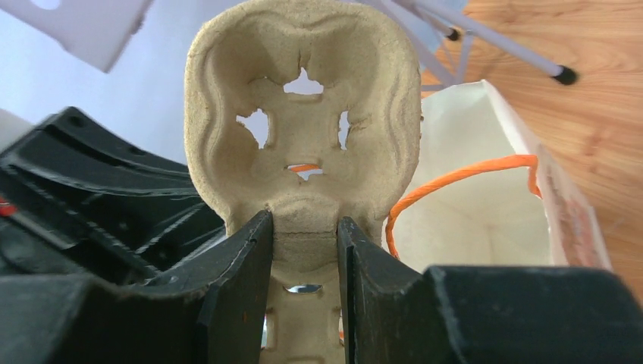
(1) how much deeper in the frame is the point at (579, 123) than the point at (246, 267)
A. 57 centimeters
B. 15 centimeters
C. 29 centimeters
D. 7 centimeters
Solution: C.
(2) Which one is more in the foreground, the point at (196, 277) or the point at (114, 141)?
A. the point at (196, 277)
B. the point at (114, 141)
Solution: A.
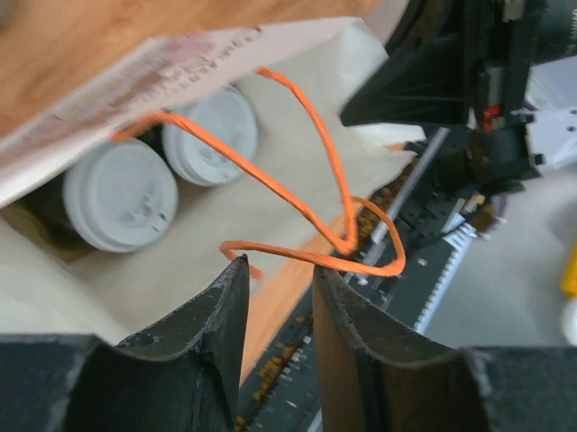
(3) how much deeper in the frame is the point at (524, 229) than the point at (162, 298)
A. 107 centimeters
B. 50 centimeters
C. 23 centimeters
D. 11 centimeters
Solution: C.
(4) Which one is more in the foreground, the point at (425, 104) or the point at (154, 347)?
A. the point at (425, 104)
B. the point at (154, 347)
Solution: B.
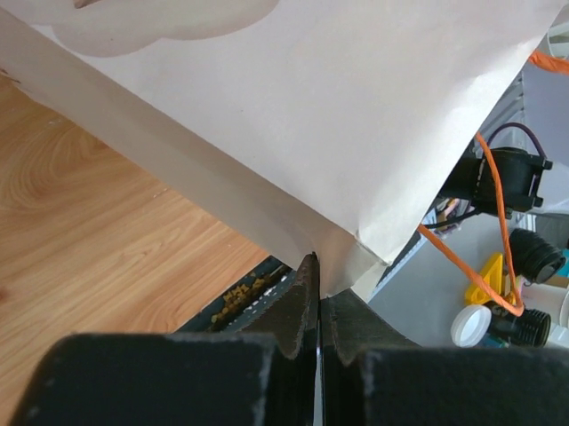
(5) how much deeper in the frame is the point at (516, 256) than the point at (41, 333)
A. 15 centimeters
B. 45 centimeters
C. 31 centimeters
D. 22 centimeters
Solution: B.
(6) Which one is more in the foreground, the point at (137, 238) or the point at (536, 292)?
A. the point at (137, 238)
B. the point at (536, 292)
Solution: A.
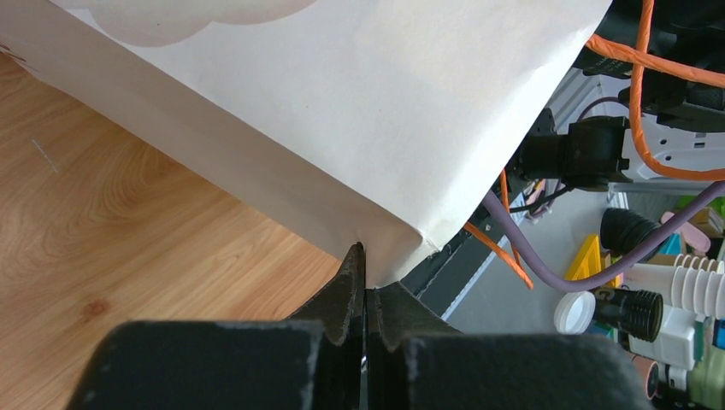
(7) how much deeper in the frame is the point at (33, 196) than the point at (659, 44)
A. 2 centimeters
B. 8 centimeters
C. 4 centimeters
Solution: C.
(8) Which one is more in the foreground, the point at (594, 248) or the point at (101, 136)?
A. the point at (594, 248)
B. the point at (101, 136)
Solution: B.
